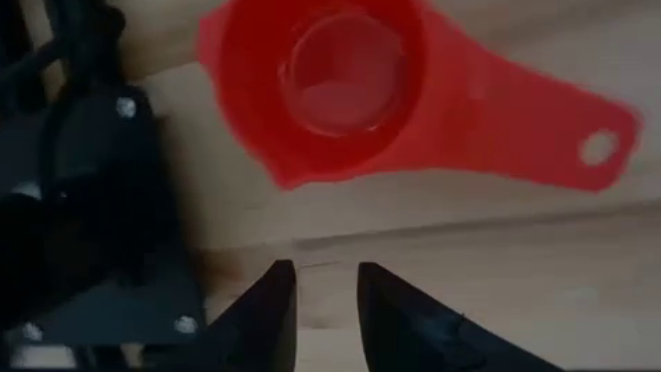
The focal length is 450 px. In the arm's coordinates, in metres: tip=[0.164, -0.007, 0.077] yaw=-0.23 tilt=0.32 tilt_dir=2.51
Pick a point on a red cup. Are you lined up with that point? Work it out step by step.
Red cup: pixel (363, 92)
Spot straight below the gripper: (378, 202)
Offset right in the image: about -0.007 m
Offset up in the image: about 0.048 m
Image right, in the arm's axes = (cos(yaw), sin(yaw)) = (cos(-0.23), sin(-0.23)) = (0.974, -0.228)
Image up, in the arm's axes = (-sin(yaw), cos(yaw)) = (0.228, 0.974)
Move = offset right * image right + offset up * image up = -0.007 * (0.974, -0.228) + 0.048 * (0.228, 0.974) = (0.004, 0.048) m
New position = tip + move = (0.164, -0.007) + (0.004, 0.048) = (0.168, 0.041) m
Distance to move = sqrt(0.004^2 + 0.048^2) = 0.048 m
Lined up (within 0.02 m)? 0.048 >= 0.02, so no
